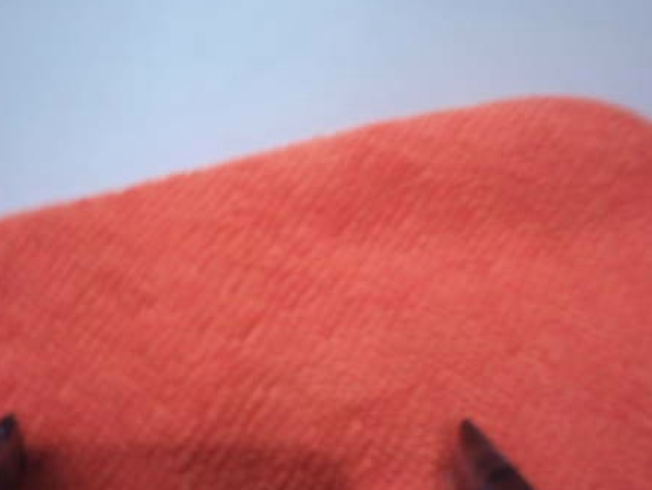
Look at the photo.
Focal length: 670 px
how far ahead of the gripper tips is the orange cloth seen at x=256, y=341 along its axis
Something like 2.3 cm.
